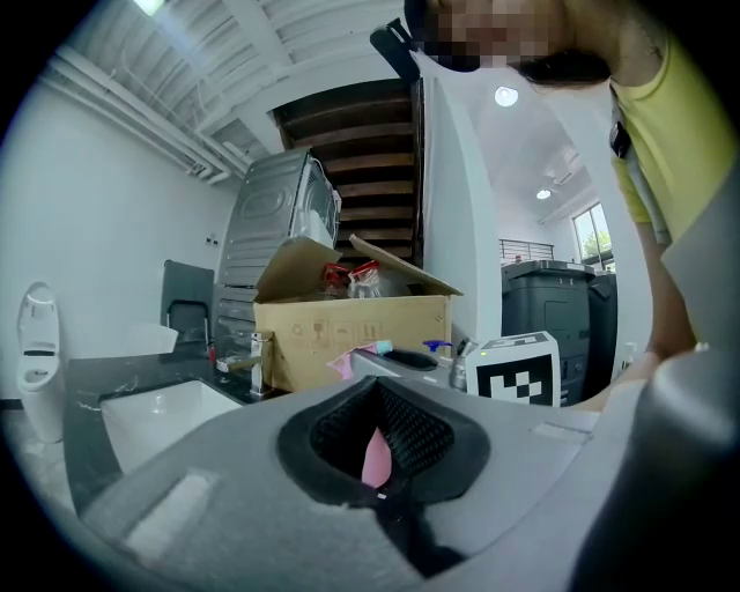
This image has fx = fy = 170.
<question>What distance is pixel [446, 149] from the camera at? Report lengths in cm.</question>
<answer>81</answer>
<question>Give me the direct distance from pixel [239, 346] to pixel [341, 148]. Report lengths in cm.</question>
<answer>175</answer>
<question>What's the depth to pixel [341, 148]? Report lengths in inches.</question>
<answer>52</answer>
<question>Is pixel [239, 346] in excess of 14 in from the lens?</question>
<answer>Yes.</answer>
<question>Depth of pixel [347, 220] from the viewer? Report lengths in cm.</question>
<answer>185</answer>
